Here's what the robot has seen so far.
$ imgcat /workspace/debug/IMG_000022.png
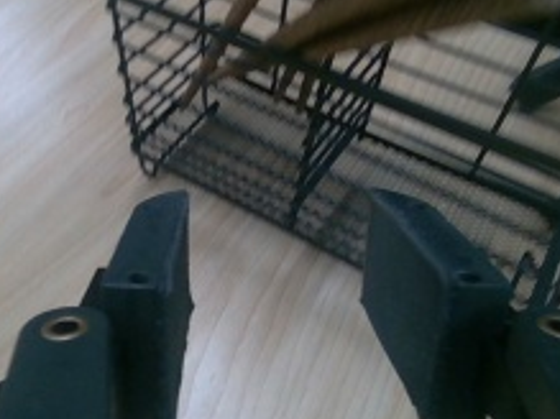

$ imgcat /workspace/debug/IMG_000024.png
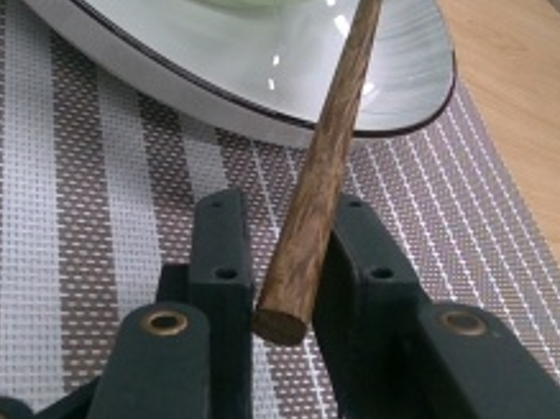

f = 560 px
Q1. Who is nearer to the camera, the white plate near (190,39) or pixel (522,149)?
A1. The white plate near (190,39)

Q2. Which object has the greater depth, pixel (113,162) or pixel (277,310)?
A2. Pixel (113,162)

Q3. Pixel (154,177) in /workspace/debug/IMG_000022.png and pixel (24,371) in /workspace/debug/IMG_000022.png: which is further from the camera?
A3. Pixel (154,177) in /workspace/debug/IMG_000022.png

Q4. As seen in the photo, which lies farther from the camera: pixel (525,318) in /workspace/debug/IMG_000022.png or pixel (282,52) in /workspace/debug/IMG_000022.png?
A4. Pixel (282,52) in /workspace/debug/IMG_000022.png

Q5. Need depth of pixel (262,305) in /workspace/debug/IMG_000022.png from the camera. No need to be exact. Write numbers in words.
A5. Eleven inches

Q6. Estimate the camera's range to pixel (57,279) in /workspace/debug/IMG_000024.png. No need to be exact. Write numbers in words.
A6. Four inches

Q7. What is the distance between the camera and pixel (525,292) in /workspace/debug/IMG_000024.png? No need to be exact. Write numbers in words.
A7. Eight inches

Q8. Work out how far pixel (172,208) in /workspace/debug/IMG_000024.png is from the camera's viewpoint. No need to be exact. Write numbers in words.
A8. Five inches

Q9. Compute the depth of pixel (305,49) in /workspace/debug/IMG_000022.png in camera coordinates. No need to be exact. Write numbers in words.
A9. Seven inches

